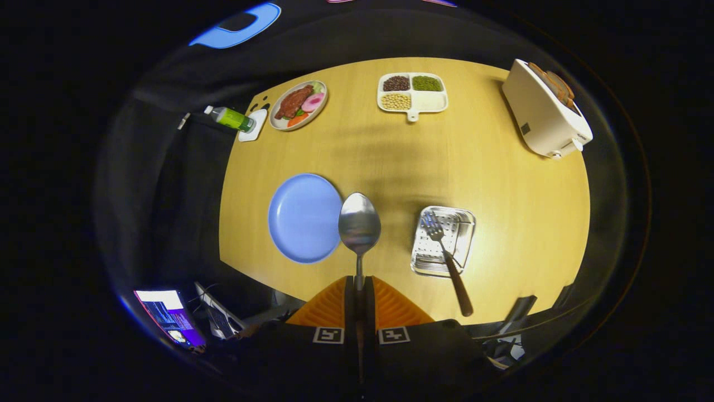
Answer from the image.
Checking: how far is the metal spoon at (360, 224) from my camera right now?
14.4 cm
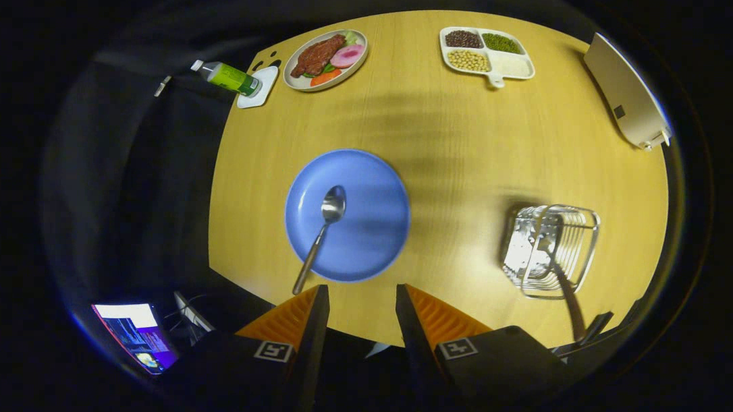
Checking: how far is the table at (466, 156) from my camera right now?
26.0 cm
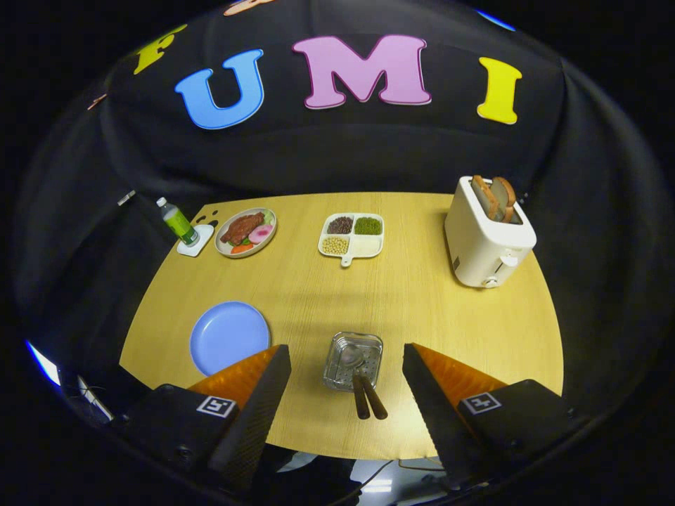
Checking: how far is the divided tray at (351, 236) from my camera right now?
55.1 cm
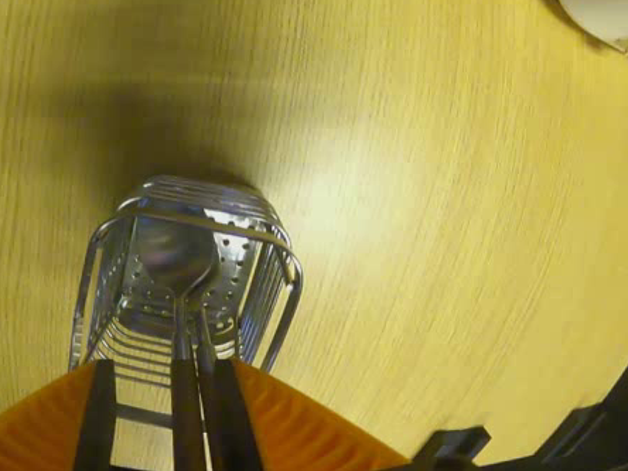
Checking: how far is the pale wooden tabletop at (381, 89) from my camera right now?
22.3 cm
